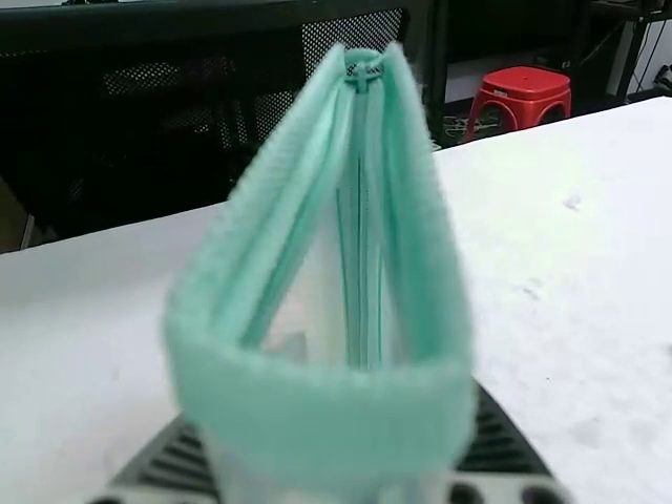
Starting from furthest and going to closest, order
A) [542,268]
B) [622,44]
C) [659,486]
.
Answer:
[622,44] → [542,268] → [659,486]

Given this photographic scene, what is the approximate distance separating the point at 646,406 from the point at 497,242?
0.533ft

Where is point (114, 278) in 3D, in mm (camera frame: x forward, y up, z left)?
(381, -17, 177)

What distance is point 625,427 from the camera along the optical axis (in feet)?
0.84

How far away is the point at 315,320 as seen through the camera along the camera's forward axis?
1.083ft

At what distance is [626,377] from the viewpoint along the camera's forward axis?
282 mm

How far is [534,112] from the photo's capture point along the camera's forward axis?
159.3 centimetres

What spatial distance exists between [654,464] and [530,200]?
0.828ft

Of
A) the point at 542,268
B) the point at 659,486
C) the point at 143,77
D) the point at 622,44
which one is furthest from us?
the point at 622,44

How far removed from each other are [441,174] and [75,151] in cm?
41.0

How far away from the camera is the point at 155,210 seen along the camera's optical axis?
0.60m

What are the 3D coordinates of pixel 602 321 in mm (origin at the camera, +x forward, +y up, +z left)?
(317, -43, -177)

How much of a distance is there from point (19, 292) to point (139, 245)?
95mm

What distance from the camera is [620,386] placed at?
277mm

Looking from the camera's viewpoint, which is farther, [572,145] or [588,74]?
[588,74]

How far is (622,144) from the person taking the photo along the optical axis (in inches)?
20.04

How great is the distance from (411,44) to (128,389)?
48.8 cm

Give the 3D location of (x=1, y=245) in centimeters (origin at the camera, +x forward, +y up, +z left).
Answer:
(124.6, 3.1, 87.7)

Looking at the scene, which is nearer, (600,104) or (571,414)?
(571,414)

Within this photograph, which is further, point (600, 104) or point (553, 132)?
point (600, 104)

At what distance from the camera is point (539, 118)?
1614 mm

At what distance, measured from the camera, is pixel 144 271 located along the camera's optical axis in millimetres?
385

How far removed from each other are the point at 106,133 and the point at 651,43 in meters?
2.26
